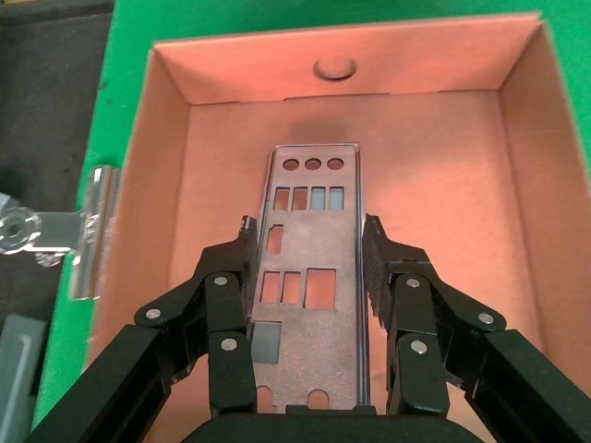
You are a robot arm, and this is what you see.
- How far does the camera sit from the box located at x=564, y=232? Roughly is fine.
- The camera is 8 inches from the box located at x=564, y=232.
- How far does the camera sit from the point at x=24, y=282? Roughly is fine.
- The camera is 12 inches from the point at x=24, y=282.
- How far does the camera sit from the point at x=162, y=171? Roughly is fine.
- The camera is 10 inches from the point at x=162, y=171.
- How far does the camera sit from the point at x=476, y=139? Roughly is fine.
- The camera is 10 inches from the point at x=476, y=139.
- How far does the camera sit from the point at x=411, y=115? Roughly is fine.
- The camera is 10 inches from the point at x=411, y=115.
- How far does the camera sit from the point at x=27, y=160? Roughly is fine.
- The camera is 13 inches from the point at x=27, y=160.
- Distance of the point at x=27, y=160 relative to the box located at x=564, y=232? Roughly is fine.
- It's about 15 inches.
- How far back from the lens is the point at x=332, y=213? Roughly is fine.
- Looks like 7 inches.
